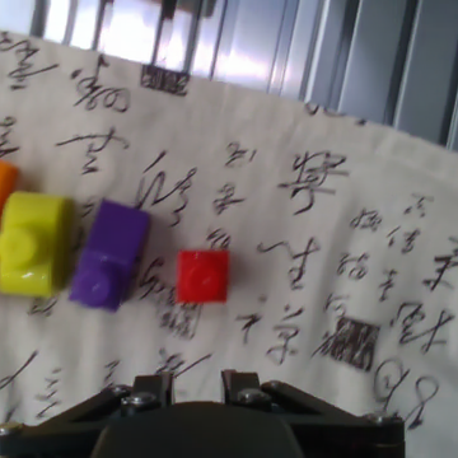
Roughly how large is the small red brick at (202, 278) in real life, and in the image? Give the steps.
Actual size: about 3.1 cm
Opposite edges: (202, 249), (202, 303)
Apparent size = 303 - 249 = 54 px
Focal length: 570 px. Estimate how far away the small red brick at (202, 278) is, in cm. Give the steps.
Distance = focal length * actual size / apparent size = 570 * 3.1 / 54 = 32.7 cm
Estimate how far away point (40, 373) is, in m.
0.373
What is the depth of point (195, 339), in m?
0.378
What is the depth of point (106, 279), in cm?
31.9
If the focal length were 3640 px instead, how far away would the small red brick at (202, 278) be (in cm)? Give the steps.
Distance = focal length * actual size / apparent size = 3640 * 3.1 / 54 = 209.0 cm
